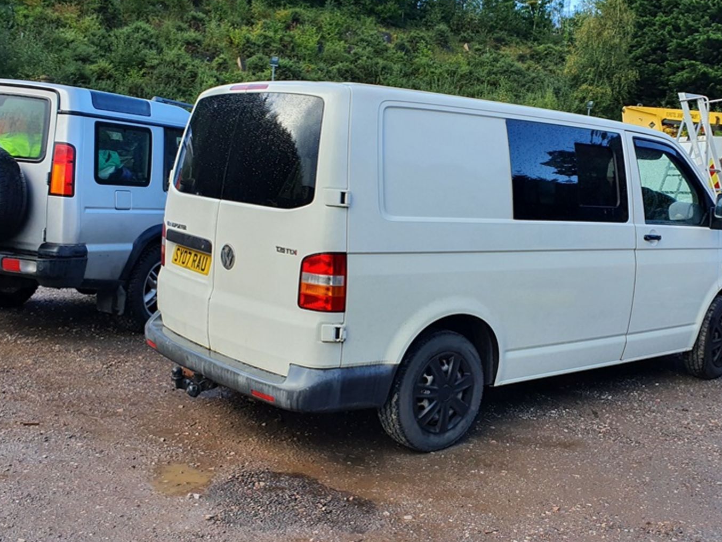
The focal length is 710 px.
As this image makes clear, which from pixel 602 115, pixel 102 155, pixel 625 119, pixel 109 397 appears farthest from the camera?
pixel 602 115

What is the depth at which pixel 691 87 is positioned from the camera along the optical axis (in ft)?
112

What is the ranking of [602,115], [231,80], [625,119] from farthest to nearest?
1. [602,115]
2. [231,80]
3. [625,119]

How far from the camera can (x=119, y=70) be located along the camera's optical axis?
94.5 ft

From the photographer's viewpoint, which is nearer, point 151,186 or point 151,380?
point 151,380

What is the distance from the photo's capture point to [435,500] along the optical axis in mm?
3506

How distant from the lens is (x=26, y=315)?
6859 mm

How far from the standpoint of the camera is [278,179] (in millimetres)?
3712

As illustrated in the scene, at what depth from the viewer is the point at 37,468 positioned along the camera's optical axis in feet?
12.2

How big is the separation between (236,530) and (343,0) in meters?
44.9

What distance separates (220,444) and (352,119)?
6.49 feet

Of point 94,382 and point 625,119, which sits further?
point 625,119

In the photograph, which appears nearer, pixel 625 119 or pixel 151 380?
pixel 151 380

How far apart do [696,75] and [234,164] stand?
115 ft

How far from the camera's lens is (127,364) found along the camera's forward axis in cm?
552

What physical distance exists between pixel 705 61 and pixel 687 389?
3386 centimetres

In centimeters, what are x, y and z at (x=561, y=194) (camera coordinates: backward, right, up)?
(-443, 126, 49)

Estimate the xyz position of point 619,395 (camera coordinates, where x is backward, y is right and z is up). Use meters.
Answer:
(-5.29, 1.95, -0.94)

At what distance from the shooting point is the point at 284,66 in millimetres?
31075

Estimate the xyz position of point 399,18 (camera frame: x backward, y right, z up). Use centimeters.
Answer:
(-4432, 240, 1573)

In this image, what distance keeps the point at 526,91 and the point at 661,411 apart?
33.1m

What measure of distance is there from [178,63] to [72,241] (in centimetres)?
2612

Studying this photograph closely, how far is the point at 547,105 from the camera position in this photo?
30699 mm
